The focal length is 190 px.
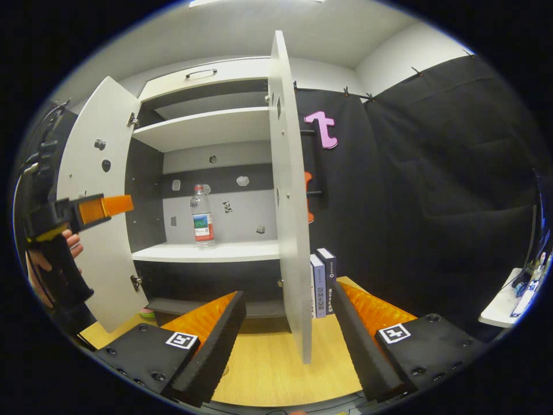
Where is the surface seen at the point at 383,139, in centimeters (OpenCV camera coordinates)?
(63.9, -47.3, 89.9)

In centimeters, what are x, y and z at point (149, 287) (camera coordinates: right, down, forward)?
(-48.8, 33.8, 51.2)

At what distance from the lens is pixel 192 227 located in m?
0.72

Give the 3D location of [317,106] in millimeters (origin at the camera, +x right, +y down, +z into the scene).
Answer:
(244, -695, 939)

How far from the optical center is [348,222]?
36.71 inches

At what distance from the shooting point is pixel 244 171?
0.74 metres

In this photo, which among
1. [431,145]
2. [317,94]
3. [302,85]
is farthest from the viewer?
[302,85]

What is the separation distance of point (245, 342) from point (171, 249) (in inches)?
18.33

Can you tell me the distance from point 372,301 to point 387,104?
4.029ft

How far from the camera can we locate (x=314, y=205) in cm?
92.2

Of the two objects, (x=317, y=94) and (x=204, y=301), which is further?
(x=317, y=94)

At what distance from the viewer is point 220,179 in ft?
2.39

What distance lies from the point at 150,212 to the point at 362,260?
109.7cm

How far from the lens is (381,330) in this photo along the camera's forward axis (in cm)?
6.1

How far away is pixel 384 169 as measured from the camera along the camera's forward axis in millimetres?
927

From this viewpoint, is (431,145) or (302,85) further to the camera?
(302,85)

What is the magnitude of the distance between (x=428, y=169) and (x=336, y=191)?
1.728 ft

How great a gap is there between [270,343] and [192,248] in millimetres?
481

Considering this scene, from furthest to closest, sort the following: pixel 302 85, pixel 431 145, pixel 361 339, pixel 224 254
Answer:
pixel 302 85
pixel 431 145
pixel 224 254
pixel 361 339

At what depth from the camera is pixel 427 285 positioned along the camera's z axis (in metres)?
0.66

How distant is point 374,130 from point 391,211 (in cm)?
58.7

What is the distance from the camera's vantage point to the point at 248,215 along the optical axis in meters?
0.74

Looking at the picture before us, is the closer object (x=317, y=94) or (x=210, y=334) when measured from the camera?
(x=210, y=334)
